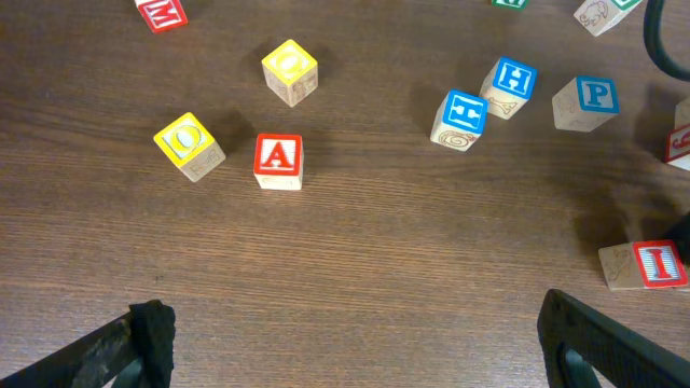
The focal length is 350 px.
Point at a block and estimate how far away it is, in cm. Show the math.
Position in the image: (185, 140)
Opposite edges: (171, 124), (210, 171)
Apparent span = √((210 − 171)² + (171 − 124)²) = 61 px
True span ≈ 4.1 cm
Depth = focal length × true span ÷ apparent span = 350 × 4.1 ÷ 61 = 23.5 cm
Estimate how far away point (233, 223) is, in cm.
25.1
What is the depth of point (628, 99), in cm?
30.3
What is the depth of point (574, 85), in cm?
27.0
